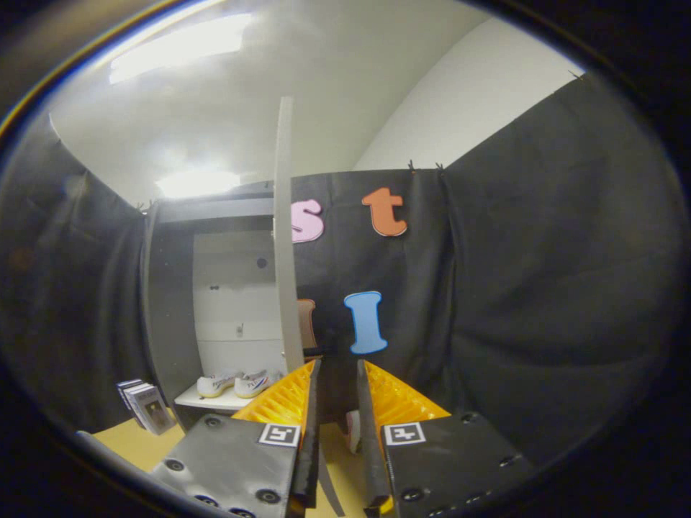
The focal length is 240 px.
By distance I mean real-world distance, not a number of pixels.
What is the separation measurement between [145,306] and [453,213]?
1119mm

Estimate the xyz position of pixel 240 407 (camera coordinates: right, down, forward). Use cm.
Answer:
(-25.6, 41.2, 42.1)

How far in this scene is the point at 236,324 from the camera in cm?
70.4

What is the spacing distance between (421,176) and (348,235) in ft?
1.553

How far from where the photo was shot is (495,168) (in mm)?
678

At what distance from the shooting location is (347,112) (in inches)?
58.53

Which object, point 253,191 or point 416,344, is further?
point 416,344

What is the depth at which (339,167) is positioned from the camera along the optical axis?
7.625ft

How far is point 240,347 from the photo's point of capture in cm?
68.6

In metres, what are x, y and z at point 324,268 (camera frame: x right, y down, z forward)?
(-0.086, 0.046, 0.982)

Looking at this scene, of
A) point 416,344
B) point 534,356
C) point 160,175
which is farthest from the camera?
point 160,175

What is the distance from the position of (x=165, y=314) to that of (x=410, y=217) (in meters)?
0.985

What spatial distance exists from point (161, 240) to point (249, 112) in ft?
4.942

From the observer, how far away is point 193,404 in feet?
1.259

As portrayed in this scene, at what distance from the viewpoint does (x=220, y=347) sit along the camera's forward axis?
0.667 meters

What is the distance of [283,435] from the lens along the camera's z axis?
60mm

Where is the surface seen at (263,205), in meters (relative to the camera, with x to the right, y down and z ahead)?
(-0.196, -0.148, 0.527)

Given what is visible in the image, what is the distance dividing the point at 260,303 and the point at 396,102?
177.5cm

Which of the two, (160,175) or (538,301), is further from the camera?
(160,175)

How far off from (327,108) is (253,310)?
166.2cm

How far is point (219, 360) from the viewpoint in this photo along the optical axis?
2.148ft

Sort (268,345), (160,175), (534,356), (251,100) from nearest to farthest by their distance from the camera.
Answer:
(534,356) → (268,345) → (251,100) → (160,175)
